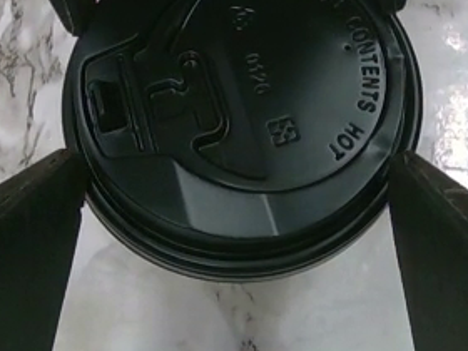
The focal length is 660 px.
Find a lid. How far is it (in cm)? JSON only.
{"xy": [243, 79], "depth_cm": 15.4}
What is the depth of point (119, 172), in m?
0.143
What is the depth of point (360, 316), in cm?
24.7
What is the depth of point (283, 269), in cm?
14.8
